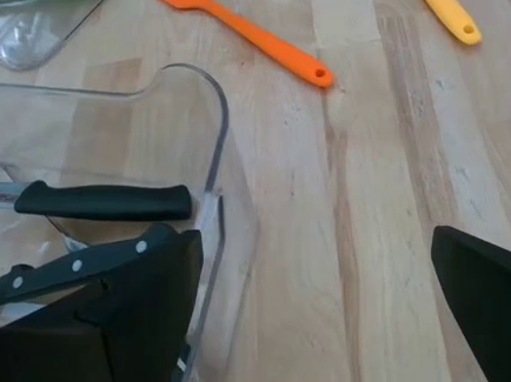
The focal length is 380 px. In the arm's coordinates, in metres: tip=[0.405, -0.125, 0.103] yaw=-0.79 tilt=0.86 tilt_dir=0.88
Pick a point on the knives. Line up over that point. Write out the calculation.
Knives: at (75, 201)
Where the gripper would land: (322, 304)
Offset right in the picture ≈ -0.137 m
Offset up in the picture ≈ 0.057 m
Picture right, in the arm's axes = (cos(yaw), sin(yaw)) = (cos(-0.79), sin(-0.79)) = (0.704, -0.710)
Picture up, in the arm's axes = (-sin(yaw), cos(yaw)) = (0.710, 0.704)
Move = offset right · picture right + offset up · picture up = -0.137 · (0.704, -0.710) + 0.057 · (0.710, 0.704) = (-0.056, 0.137) m
Goal = tip + move = (0.405, -0.125) + (-0.056, 0.137) = (0.349, 0.012) m
Distance to move = √((-0.056)² + 0.137²) = 0.148 m
Already lined up (within 0.02 m)? 0.148 ≥ 0.02, so no
